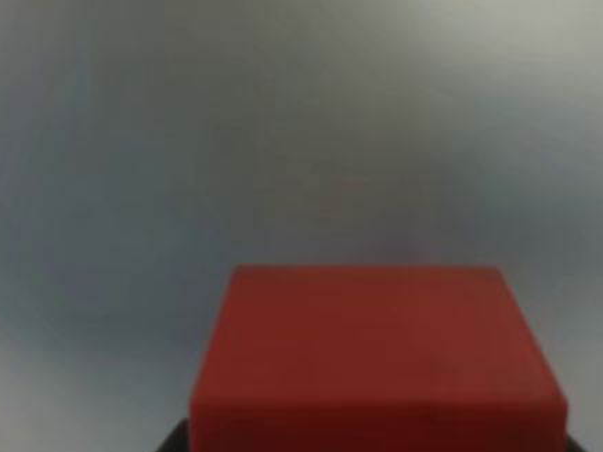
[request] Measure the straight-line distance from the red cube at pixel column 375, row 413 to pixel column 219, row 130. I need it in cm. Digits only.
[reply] 8.2
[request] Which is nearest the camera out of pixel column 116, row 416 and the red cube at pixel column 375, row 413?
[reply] red cube at pixel column 375, row 413
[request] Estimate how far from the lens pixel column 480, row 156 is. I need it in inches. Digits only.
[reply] 6.2
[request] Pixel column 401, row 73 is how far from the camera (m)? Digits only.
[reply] 0.153
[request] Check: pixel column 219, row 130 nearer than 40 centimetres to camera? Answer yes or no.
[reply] Yes.
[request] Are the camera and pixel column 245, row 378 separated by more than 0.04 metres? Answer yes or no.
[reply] Yes.
